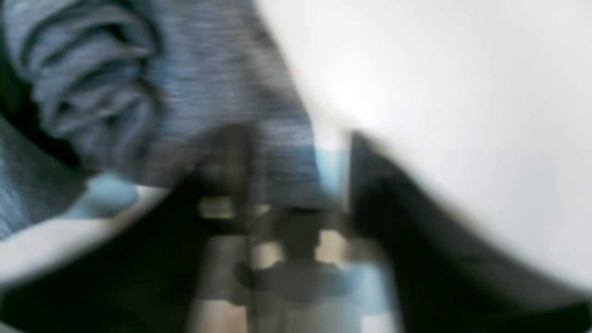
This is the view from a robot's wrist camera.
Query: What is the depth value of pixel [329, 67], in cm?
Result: Pixel [329, 67] sits about 10.2 cm away.
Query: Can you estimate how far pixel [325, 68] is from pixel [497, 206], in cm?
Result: They're about 9.6 cm apart.
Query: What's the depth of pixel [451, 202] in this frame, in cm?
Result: Somewhere near 11.0 cm.
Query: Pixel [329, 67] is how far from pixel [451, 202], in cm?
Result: About 7.8 cm.
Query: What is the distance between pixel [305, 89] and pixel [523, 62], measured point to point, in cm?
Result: It comes to 8.9 cm.
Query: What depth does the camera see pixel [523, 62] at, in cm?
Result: Depth: 10.1 cm.
